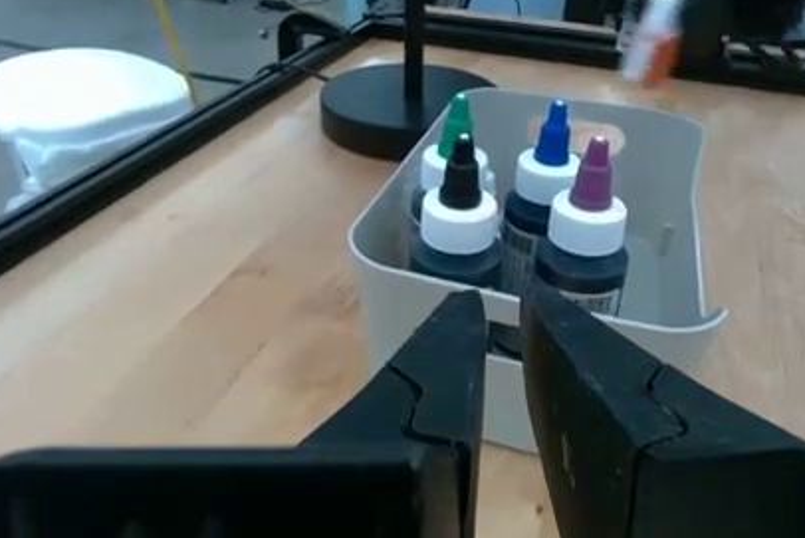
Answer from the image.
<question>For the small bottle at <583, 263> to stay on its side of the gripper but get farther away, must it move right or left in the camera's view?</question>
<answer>right</answer>
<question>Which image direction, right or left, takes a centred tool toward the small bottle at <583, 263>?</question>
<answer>right</answer>
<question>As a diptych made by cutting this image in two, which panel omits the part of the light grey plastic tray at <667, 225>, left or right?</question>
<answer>left</answer>
